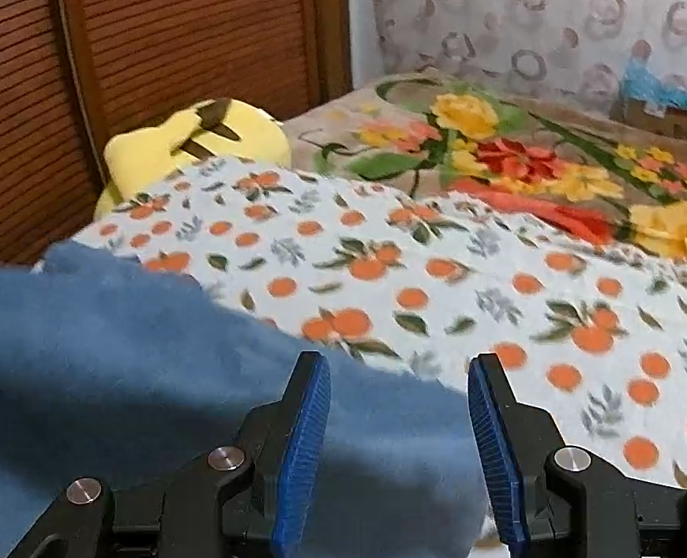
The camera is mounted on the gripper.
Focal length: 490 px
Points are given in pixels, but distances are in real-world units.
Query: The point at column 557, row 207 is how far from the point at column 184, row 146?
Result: Estimated: 63.9 cm.
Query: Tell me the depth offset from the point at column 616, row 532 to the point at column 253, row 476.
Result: Close to 2.2 cm.
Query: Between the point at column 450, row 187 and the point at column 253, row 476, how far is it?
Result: Just about 84.0 cm.
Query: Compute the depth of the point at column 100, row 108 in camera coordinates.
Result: The depth is 79.4 cm.
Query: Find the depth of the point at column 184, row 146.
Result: Depth: 71.9 cm.
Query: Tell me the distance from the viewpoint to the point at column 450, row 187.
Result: Maybe 87.3 cm.
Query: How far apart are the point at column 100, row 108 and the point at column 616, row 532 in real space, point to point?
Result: Roughly 93.9 cm in a straight line.
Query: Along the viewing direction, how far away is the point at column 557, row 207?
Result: It's about 83.6 cm away.
